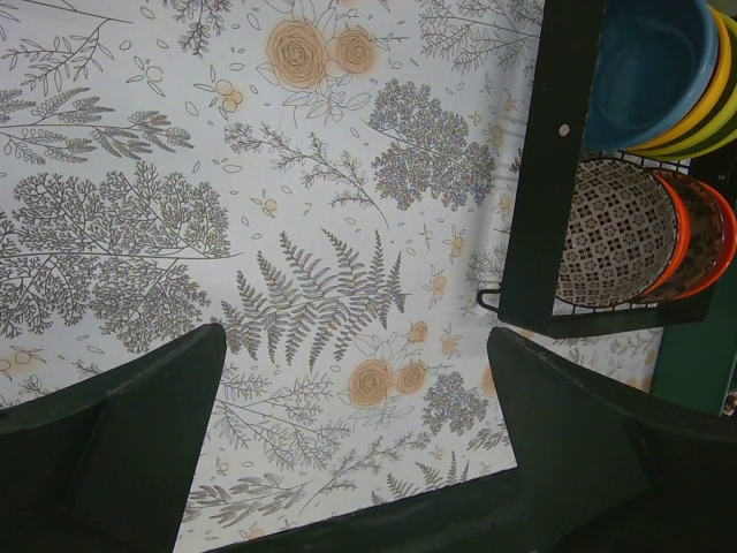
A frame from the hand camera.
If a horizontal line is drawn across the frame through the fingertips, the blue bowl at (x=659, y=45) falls above it.
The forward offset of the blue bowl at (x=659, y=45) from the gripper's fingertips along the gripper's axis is 26.6cm.
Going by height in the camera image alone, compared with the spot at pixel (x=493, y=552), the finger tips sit higher.
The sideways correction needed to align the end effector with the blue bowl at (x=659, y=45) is 22.3cm to the right.
